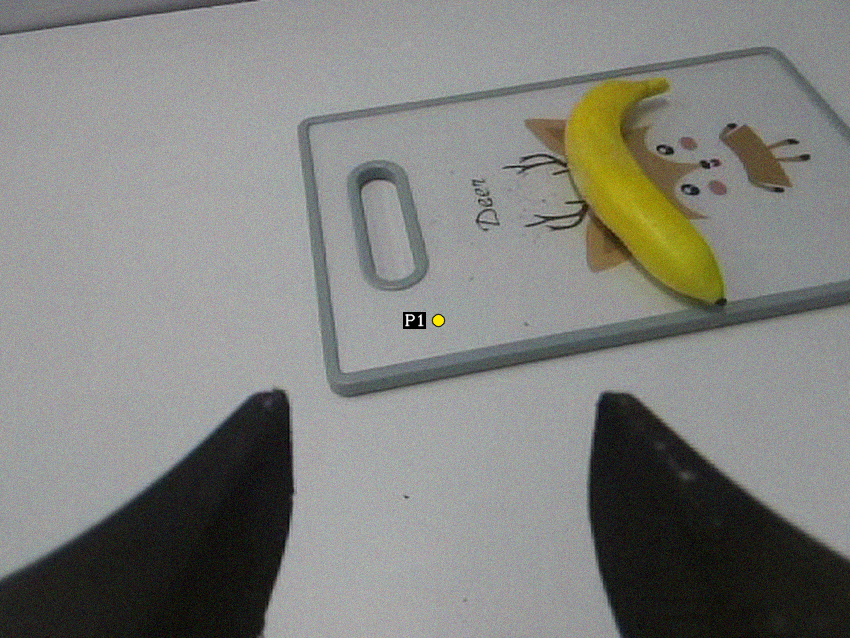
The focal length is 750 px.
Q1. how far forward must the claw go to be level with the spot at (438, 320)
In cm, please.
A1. 27.8 cm

